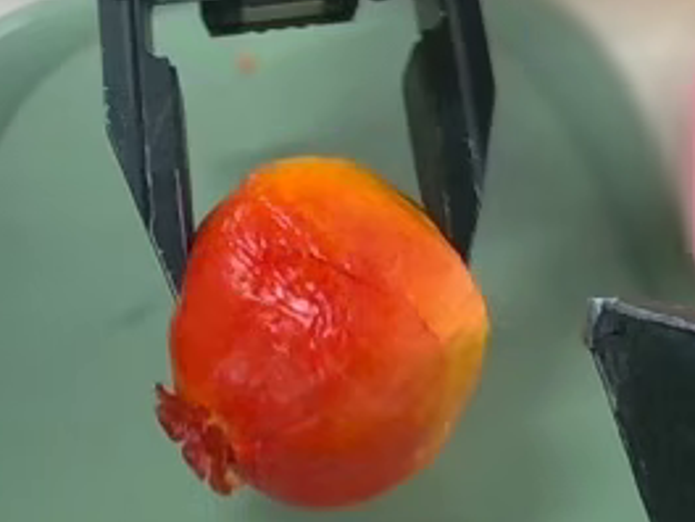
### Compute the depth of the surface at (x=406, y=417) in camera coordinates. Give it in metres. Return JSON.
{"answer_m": 0.189}

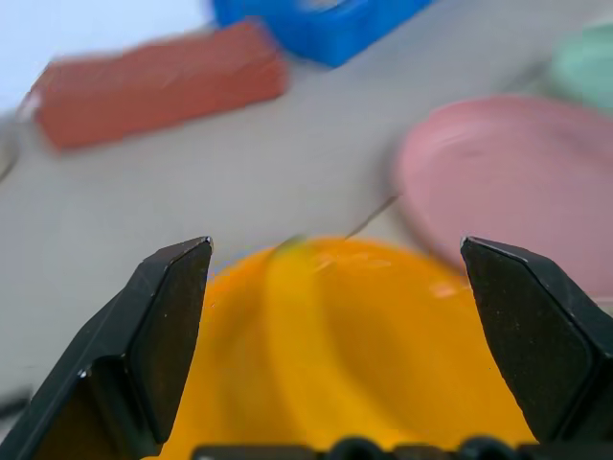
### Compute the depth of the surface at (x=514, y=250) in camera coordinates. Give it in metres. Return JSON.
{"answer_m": 0.084}

